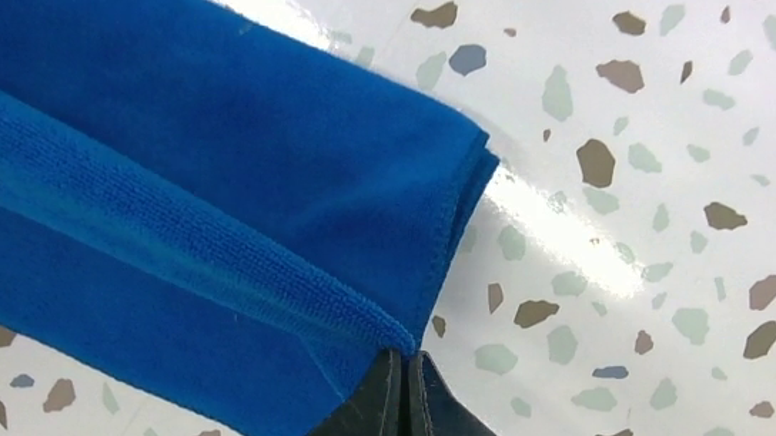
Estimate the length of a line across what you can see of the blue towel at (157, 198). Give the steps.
True size ~ 16.9 cm
Opposite edges: (85, 360), (239, 17)
Size in pixels = sqrt((239 - 85)**2 + (360 - 17)**2) = 376 px
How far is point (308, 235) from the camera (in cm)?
23.3
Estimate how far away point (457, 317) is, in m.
0.257
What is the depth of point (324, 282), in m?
0.146
